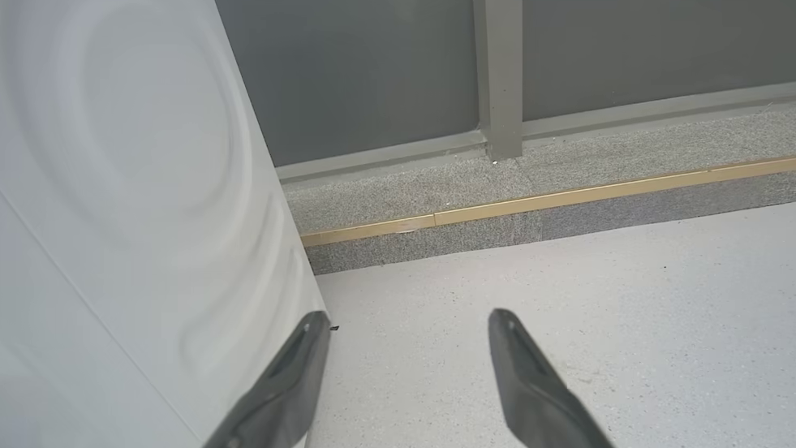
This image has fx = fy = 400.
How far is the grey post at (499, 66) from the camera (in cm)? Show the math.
Actual size ~ 9.9 cm
Edge pixels: (477, 66), (522, 66)
Apparent size = 522 - 477 = 45 px
Distance from the camera = focal length * actual size / apparent size = 400 * 9.9 / 45 = 88.0 cm
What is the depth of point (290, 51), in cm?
92.6
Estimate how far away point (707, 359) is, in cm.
59.9
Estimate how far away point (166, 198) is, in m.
0.35
